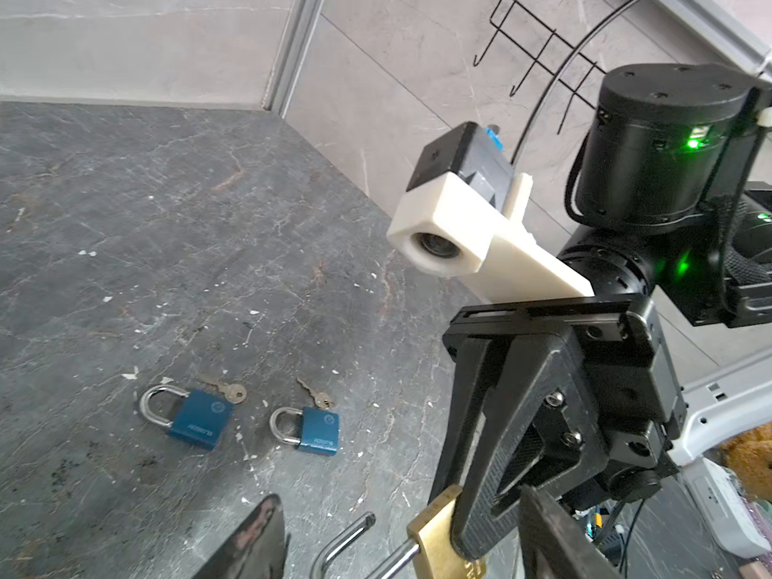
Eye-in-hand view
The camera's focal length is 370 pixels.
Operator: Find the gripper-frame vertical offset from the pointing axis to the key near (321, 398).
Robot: down 152 mm
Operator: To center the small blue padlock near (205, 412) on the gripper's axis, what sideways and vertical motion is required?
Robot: left 156 mm / down 109 mm
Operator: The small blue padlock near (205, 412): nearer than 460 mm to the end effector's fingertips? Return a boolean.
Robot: true
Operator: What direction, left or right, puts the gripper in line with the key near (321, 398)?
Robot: left
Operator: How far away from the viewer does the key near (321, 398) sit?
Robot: 368 mm
